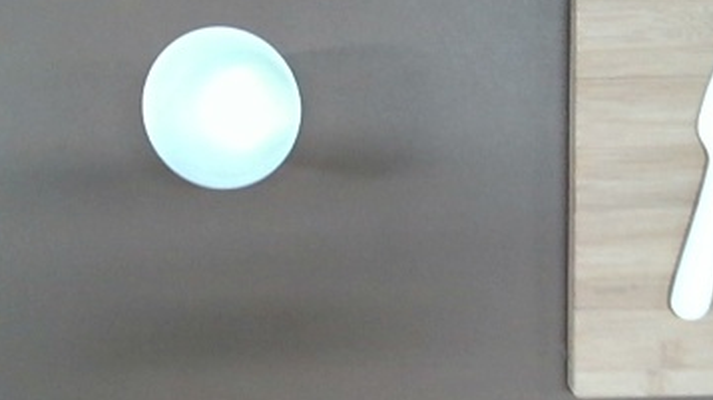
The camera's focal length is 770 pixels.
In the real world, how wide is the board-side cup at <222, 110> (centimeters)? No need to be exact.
8cm
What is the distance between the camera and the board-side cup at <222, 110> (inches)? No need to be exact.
15in
